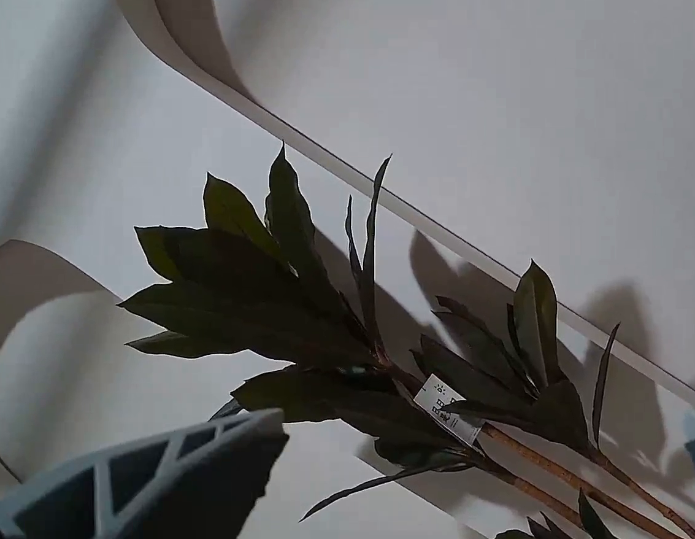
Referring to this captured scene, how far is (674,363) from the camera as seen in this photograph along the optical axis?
50.38 inches

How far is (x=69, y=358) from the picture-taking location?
66.09 inches

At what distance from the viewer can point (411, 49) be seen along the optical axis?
132.8 centimetres

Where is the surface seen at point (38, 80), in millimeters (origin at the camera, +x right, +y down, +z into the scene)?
(-695, -411, 1367)

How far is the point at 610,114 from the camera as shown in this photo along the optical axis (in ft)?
4.035

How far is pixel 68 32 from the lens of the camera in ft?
4.361

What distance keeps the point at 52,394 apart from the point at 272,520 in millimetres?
688

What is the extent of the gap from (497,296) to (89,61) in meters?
0.997

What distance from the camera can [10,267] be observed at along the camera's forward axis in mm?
1678

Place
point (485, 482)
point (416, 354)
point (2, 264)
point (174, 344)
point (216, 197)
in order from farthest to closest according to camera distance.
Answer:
1. point (2, 264)
2. point (485, 482)
3. point (416, 354)
4. point (174, 344)
5. point (216, 197)

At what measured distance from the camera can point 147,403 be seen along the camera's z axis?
1.634 metres

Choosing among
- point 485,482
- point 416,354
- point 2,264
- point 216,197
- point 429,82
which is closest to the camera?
point 216,197

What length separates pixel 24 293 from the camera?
1.681m

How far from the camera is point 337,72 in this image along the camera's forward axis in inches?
54.46

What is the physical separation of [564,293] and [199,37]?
105.7 cm

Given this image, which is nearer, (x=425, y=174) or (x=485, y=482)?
(x=485, y=482)

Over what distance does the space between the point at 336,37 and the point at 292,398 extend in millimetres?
834

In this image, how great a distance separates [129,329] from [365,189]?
76.1 centimetres

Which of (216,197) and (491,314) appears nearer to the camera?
(216,197)

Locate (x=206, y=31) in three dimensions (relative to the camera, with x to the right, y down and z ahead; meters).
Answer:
(-0.348, -0.562, 1.452)

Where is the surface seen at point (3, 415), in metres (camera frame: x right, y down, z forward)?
(-0.993, 0.414, 1.776)

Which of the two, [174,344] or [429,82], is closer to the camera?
[174,344]

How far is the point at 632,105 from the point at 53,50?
4.202ft
